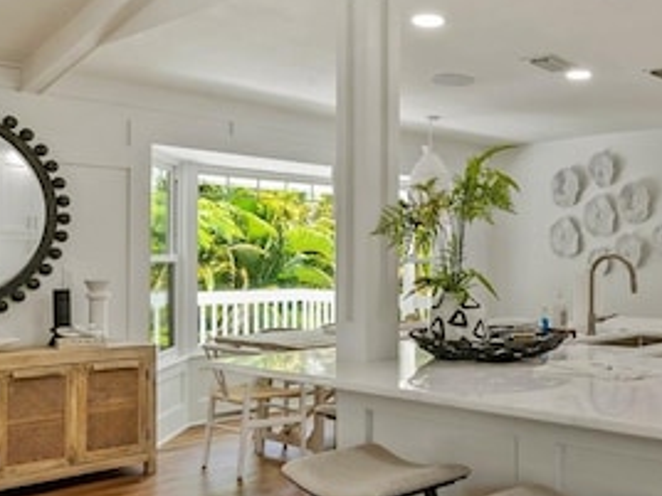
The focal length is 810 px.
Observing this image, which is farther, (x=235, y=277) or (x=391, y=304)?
(x=235, y=277)

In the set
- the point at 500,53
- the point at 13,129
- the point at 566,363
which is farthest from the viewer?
the point at 13,129

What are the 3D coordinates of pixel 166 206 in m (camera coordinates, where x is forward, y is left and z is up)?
(6.29, 1.13, 0.30)

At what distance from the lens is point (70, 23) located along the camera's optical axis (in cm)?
453

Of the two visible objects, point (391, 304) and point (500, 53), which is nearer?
point (391, 304)

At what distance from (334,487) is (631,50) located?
2.87m

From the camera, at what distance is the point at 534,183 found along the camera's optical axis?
23.7 feet

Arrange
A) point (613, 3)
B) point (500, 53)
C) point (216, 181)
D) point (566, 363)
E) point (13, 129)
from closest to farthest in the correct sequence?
point (566, 363) → point (613, 3) → point (500, 53) → point (13, 129) → point (216, 181)

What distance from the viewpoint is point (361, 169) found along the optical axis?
2879 millimetres

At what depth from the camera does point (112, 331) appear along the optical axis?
17.8 feet

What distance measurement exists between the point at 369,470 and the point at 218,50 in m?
2.76

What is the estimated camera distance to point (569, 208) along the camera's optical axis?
6.90 meters

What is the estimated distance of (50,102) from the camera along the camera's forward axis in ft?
17.1

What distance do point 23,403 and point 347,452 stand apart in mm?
2647

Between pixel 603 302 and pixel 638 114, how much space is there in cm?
176

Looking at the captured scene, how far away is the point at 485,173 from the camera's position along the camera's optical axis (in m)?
2.77

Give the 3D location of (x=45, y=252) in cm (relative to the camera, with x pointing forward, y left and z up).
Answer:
(515, 158, -3)

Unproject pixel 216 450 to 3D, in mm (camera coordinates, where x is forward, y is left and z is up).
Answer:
(5553, 703, -1322)

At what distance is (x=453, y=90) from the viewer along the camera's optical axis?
515 cm

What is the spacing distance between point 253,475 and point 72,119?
7.78ft

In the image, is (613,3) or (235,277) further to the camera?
(235,277)

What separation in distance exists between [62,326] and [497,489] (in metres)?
3.30

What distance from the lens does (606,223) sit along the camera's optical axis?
6578 millimetres
